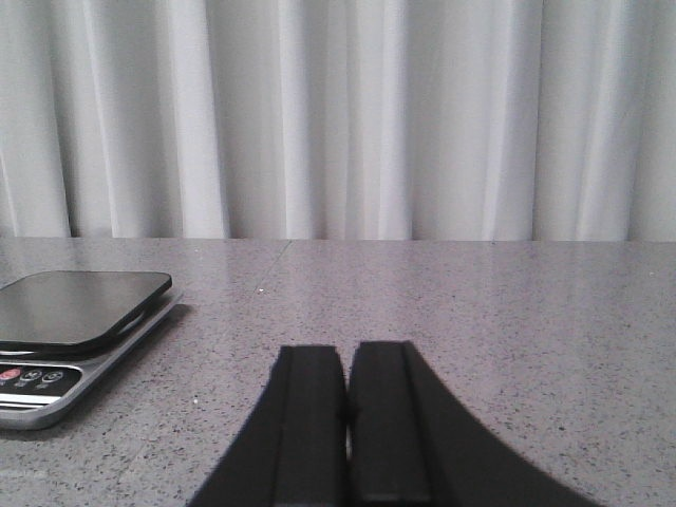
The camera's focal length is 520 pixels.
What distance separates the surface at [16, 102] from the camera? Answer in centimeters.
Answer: 71.6 cm
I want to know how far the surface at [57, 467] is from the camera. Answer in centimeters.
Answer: 28.0 cm
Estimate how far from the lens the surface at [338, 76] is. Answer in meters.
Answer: 0.691 m
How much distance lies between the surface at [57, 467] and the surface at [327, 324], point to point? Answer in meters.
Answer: 0.227 m
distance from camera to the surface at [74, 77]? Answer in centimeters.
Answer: 72.9 cm
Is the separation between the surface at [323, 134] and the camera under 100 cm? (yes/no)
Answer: Yes
